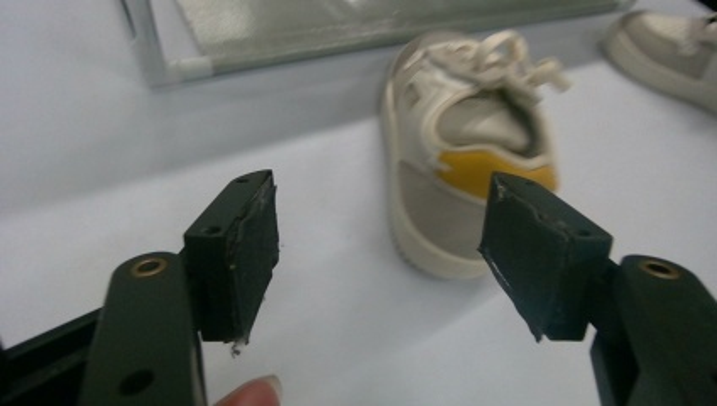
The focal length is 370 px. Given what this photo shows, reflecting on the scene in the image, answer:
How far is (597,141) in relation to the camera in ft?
0.864

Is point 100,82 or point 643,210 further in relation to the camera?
point 643,210

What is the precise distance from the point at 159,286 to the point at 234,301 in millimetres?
15

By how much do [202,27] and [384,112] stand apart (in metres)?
0.130

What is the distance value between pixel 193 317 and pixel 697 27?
409mm

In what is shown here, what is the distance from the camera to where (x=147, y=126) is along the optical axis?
0.615ft

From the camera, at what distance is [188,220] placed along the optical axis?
0.543ft

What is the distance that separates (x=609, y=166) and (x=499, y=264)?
0.699ft

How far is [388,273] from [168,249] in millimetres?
98

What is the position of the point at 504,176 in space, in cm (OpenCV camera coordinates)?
(3.9, -0.7, 9.7)

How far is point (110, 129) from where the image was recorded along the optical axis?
0.595 feet

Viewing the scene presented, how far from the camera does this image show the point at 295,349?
0.482ft

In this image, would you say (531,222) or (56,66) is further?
(56,66)

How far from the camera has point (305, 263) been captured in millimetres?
168

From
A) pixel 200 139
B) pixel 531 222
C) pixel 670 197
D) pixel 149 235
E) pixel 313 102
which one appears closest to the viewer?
pixel 531 222

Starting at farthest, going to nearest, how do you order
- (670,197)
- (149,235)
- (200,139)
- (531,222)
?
(670,197) → (200,139) → (149,235) → (531,222)

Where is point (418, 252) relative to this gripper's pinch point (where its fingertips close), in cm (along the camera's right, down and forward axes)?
(1.7, 1.6, 5.2)

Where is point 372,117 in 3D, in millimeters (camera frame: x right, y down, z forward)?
(10, -52, 226)

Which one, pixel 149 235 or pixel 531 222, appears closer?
pixel 531 222

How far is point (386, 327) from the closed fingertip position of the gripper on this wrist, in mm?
67

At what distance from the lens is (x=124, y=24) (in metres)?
0.221

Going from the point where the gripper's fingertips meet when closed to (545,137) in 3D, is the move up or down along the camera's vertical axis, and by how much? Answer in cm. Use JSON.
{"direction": "up", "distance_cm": 3.5}

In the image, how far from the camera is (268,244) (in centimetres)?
9.3

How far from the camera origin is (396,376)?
0.150m

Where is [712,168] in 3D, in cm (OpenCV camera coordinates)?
(27.1, -2.6, 27.7)

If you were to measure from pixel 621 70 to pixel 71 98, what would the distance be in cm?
41.5

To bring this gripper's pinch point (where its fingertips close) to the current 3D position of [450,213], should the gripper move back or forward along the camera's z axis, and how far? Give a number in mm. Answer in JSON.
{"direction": "forward", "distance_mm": 39}
